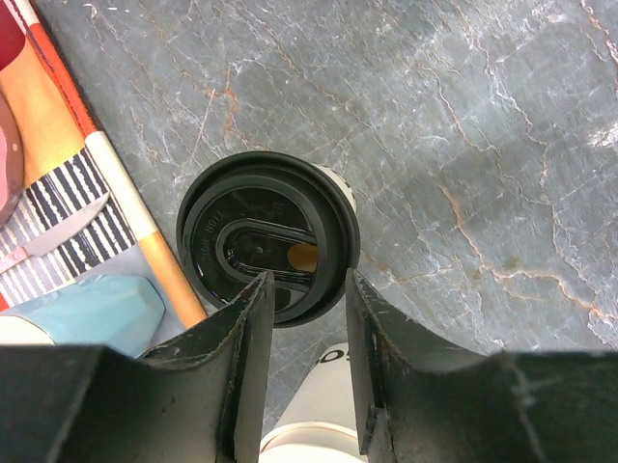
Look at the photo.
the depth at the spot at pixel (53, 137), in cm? I'd estimate 32.5 centimeters.
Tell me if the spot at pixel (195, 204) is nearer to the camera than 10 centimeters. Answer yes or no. No.
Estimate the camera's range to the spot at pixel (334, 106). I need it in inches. Depth: 10.6 inches.
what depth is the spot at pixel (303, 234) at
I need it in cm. Maybe 16.0 centimeters.
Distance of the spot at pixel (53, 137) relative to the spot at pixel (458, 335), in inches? 14.7 inches
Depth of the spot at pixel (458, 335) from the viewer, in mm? The spot at pixel (458, 335) sits about 286 millimeters away.
